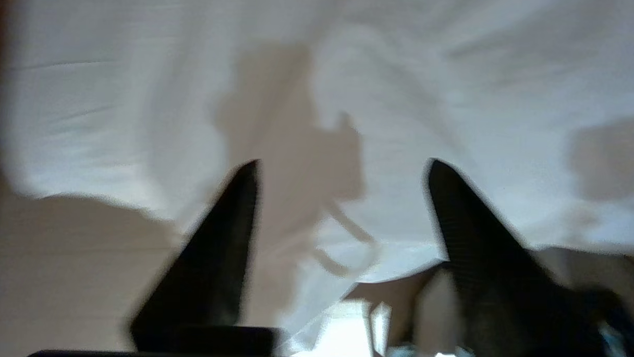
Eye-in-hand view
(1) Depth reading at the spot at <75, 126>?
Solution: 0.444 meters
(2) How much is the distance from the spot at <494, 25> to the spot at <105, 21>?
Solution: 0.474 meters
(3) Find the distance between the spot at <43, 179> and the spot at <206, 32>.
Solution: 0.311 meters
